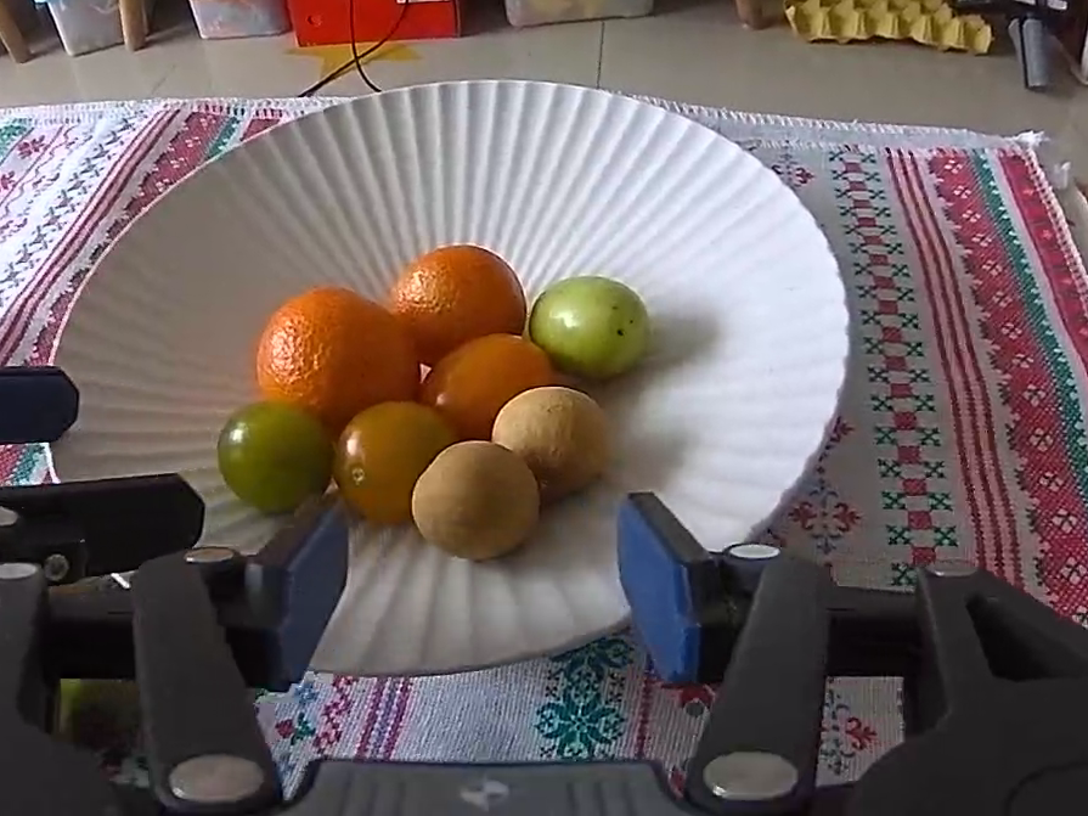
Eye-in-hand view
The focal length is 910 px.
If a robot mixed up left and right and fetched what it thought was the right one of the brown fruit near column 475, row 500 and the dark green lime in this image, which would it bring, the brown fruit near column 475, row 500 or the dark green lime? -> the dark green lime
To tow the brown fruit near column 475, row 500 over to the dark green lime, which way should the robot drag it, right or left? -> left
